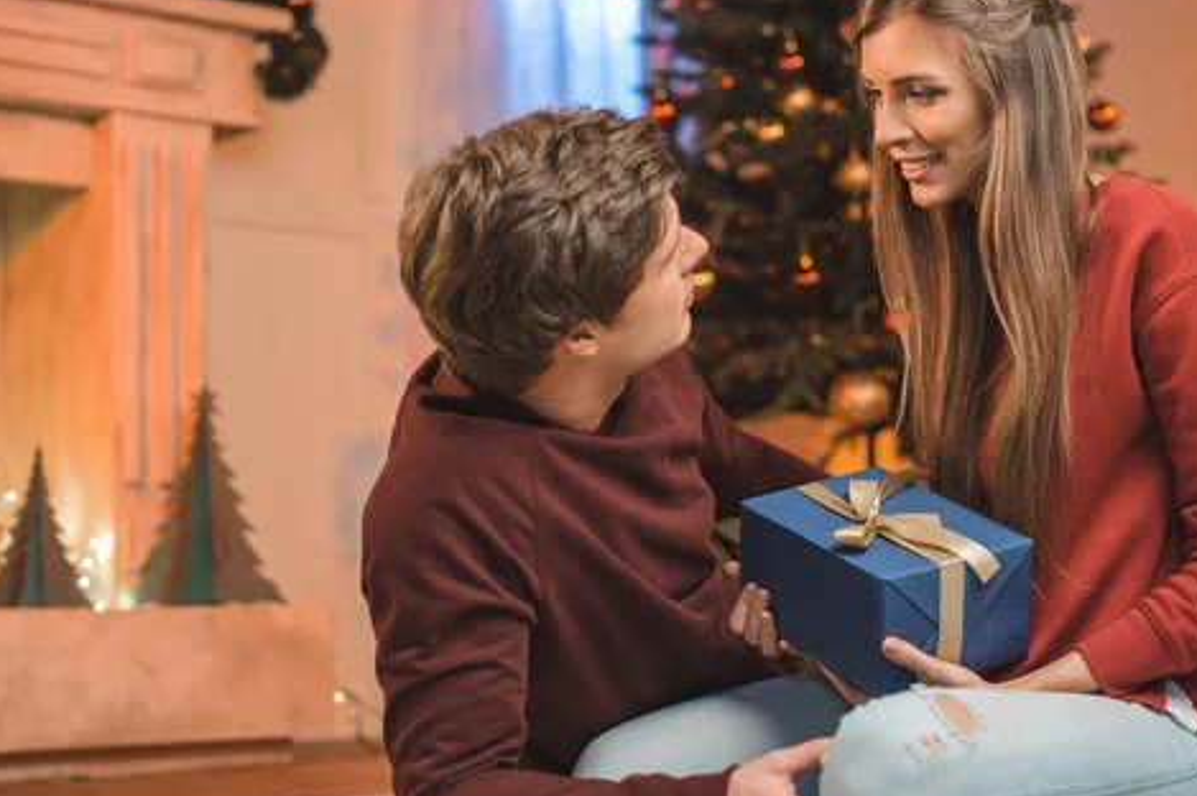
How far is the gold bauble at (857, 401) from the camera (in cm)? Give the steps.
Edge pixels: (828, 401), (893, 401)
True size ≈ 14.7 cm
Apparent size = 893 - 828 = 65 px
Focal length ≈ 1770 px
Distance = focal length * true size / apparent size = 1770 * 14.7 / 65 = 400.3 cm
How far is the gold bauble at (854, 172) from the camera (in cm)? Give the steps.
Edge pixels: (867, 160), (841, 189)
True size ≈ 8.9 cm
Apparent size = sqrt((867 - 841)^2 + (189 - 160)^2) = 39 px
Distance = focal length * true size / apparent size = 1770 * 8.9 / 39 = 403.9 cm
